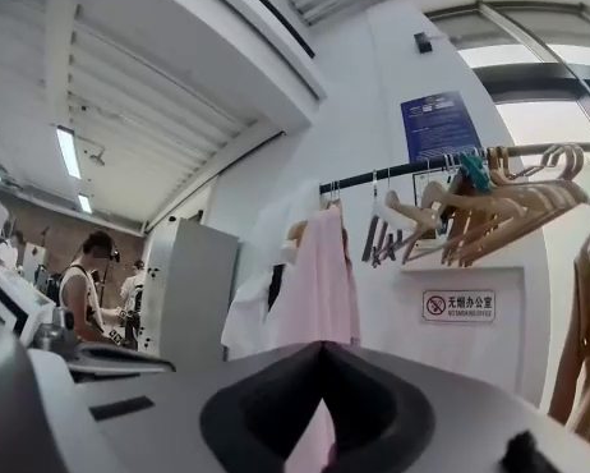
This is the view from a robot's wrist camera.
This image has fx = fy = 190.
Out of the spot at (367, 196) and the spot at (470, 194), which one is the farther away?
That would be the spot at (367, 196).

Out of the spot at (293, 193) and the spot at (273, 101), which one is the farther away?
That would be the spot at (273, 101).

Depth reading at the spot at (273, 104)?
Looks like 120.1 centimetres.

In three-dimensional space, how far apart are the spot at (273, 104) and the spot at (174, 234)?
Close to 106.1 centimetres.

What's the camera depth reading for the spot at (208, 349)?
I'd say 111.7 centimetres.

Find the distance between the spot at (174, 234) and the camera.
The depth is 110.0 centimetres.

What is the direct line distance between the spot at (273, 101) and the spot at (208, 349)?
169.6 centimetres or so.

